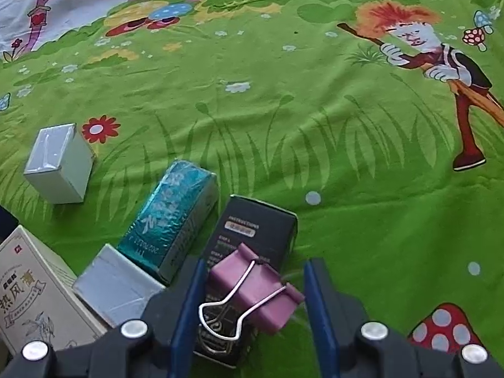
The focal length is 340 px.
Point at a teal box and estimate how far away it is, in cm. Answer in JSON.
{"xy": [160, 235], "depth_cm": 18.4}
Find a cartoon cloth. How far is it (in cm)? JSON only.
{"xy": [305, 62], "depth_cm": 30.4}
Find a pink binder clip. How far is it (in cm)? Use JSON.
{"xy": [258, 292], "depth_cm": 12.6}
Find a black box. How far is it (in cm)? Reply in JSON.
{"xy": [252, 222], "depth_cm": 17.2}
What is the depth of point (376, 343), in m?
0.07
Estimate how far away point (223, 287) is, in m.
0.13
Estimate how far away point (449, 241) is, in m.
0.20
